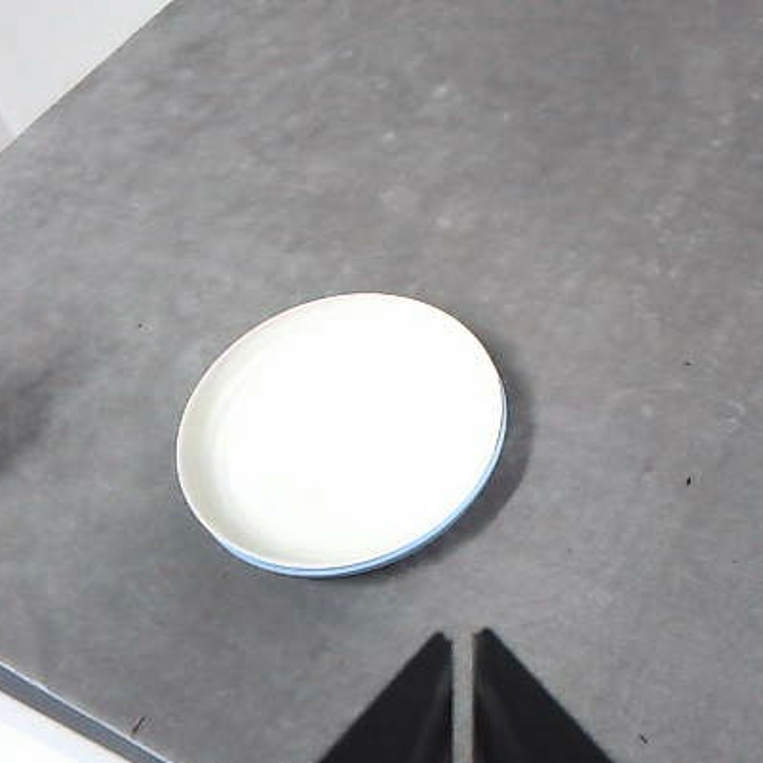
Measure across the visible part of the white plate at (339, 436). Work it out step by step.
Physical span: about 20.0 cm
Edges: (203, 526), (479, 343)
Apparent span = sqrt((479 - 203)^2 + (526 - 343)^2) = 331 px
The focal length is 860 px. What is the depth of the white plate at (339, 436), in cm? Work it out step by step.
Depth = focal length * physical span / apparent span = 860 * 20.0 / 331 = 52.0 cm
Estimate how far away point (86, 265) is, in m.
0.720
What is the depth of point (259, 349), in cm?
58.8
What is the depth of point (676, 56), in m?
0.716
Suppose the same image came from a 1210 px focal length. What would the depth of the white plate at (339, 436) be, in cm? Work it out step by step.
Depth = focal length * physical span / apparent span = 1210 * 20.0 / 331 = 73.1 cm
